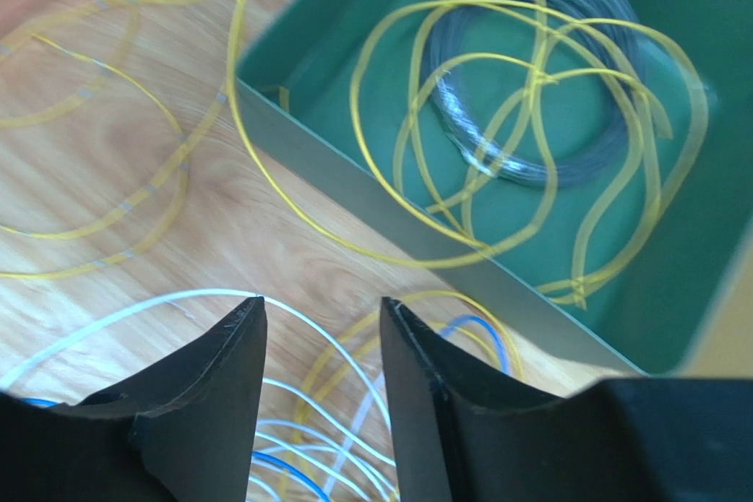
The green tray near [642, 316], relative to the gripper: left side or right side?
(1) left (2) right

2

Fingertips to the grey coil near [577, 168], what's the distance?
(1) 163 mm (2) 244 mm

1

how far forward must the claw go to be level with the green tray near [642, 316]
(1) 58 mm (2) 120 mm (3) 248 mm (4) 28 mm

4

